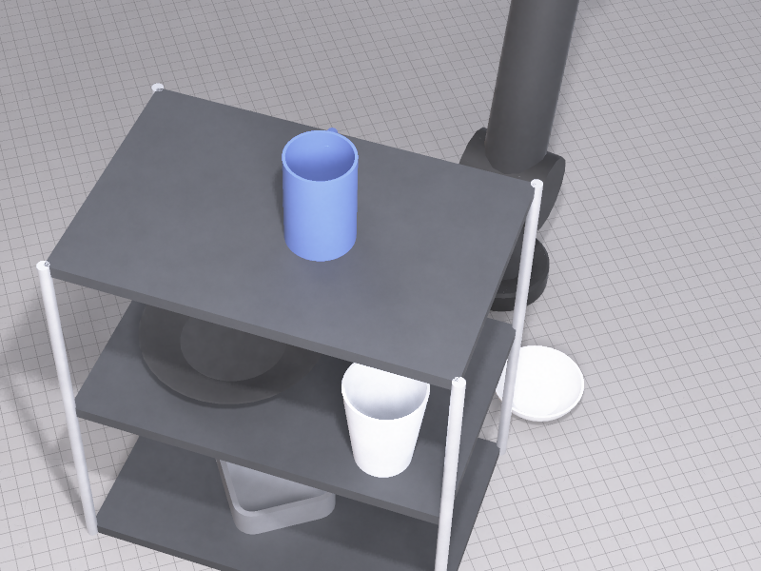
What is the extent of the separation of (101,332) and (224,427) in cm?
44.7

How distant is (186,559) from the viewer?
193.6 centimetres

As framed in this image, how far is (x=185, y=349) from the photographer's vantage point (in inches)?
72.11

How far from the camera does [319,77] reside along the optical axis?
8.189ft

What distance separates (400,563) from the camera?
192.5 centimetres

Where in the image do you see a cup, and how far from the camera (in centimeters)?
(382, 401), 173.9 centimeters

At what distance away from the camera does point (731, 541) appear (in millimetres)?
1973

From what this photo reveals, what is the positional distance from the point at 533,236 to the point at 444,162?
0.125 m

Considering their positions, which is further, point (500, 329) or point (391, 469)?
point (500, 329)

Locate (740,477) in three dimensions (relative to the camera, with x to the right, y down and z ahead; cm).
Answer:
(43.8, 23.3, 203.5)

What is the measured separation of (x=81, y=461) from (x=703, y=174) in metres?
1.017

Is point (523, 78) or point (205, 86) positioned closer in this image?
point (523, 78)

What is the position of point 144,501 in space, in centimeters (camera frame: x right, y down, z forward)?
(-27.9, 25.4, 197.3)

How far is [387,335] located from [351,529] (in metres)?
0.458

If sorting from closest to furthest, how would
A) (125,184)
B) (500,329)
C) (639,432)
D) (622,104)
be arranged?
(125,184), (500,329), (639,432), (622,104)

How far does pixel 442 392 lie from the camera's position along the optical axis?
1.807m

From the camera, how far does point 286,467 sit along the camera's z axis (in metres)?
1.736

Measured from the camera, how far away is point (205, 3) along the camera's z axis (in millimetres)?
2603
